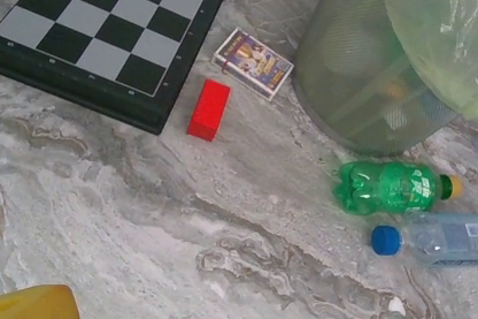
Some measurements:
The green bottle has a width of 0.057 metres.
The vector from the green bottle at x=392, y=185 to the blue cap at x=385, y=241 has a length of 0.061 metres.
